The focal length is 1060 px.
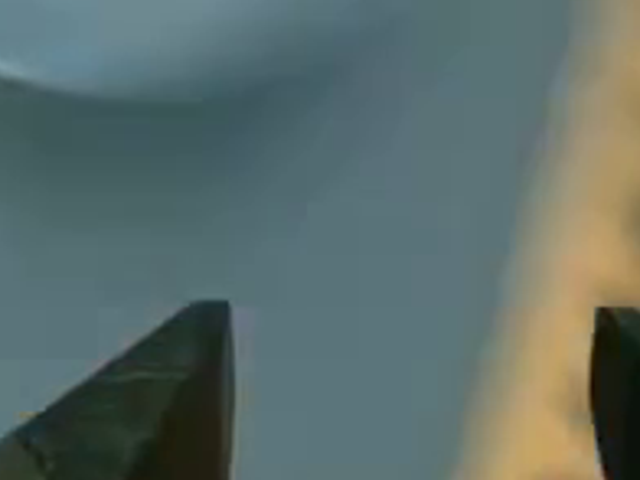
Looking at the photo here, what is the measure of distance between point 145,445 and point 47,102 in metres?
0.23

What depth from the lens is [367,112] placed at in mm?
295

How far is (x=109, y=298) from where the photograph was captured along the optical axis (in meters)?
0.28

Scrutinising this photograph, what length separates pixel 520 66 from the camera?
30.0 centimetres

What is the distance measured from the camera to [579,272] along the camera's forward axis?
0.948 feet

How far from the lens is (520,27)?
30.2cm

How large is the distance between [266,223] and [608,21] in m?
0.12

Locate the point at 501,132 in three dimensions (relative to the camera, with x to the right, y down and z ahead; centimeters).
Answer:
(5.1, -3.1, 29.6)

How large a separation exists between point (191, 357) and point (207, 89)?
21.0cm

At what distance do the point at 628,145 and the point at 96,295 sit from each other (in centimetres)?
15.2

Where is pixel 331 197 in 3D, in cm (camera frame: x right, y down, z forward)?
(0.3, -1.2, 29.1)

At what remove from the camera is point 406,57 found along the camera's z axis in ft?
0.98

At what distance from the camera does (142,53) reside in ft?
0.97

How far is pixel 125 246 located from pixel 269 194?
0.04 m

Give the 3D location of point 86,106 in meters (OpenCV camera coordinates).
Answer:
(-0.065, -0.037, 0.291)

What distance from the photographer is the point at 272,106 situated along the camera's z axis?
0.964ft

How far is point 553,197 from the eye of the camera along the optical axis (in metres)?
0.29

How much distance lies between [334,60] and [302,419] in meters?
0.10
